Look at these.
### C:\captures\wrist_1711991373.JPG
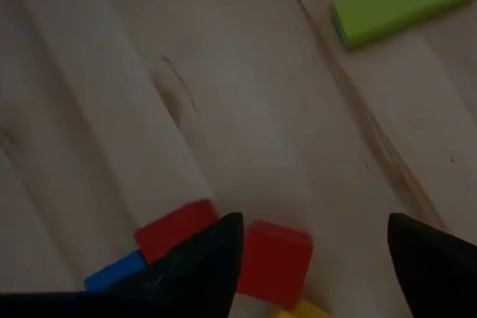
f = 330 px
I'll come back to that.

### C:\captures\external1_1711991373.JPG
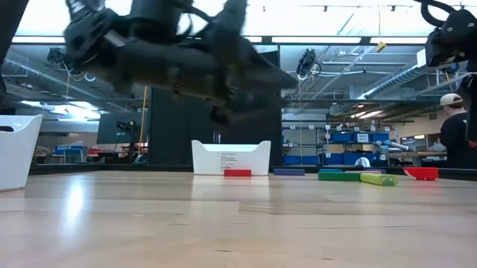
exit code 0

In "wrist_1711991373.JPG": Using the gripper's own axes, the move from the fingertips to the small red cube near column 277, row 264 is 1.5 centimetres left, 3.3 centimetres down and 2.2 centimetres forward.
